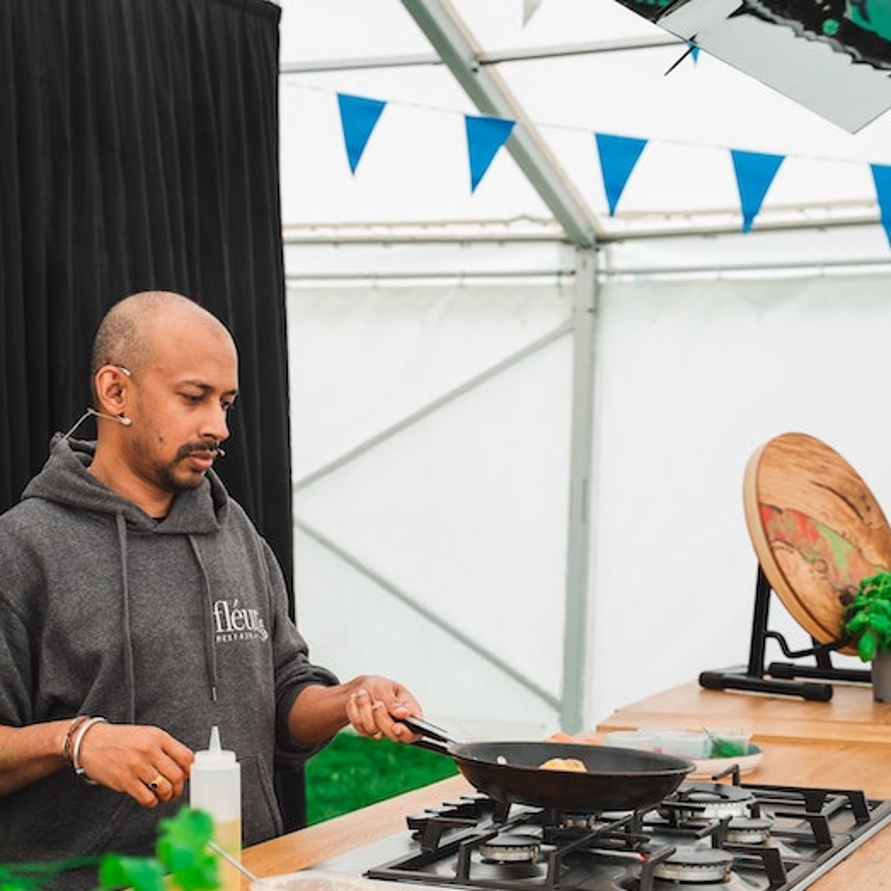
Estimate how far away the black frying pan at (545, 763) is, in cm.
215.6
